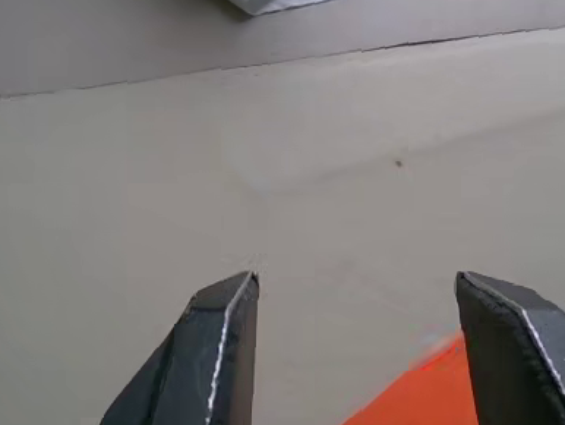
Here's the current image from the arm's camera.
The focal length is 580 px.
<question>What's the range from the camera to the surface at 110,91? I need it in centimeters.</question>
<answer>Approximately 20.7 cm.</answer>
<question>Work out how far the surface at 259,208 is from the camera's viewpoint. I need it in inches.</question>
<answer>Approximately 7.6 in.</answer>
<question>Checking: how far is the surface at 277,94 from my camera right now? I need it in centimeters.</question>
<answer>Approximately 22.9 cm.</answer>
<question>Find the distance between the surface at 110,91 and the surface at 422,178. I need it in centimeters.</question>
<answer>Approximately 11.8 cm.</answer>
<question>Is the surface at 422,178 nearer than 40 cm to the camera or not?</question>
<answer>Yep.</answer>
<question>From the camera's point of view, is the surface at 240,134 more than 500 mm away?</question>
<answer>Nope.</answer>
